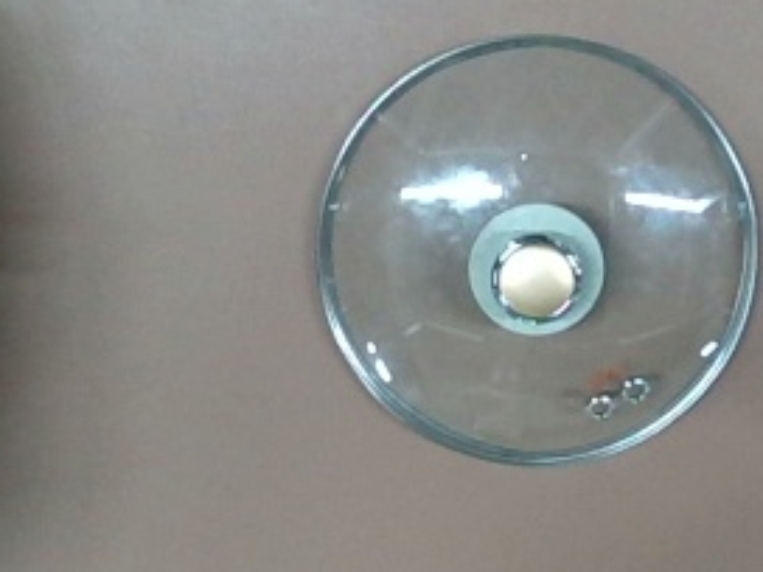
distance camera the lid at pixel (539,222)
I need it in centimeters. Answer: 55.8 cm.
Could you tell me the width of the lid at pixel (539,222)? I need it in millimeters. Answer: 240 mm.
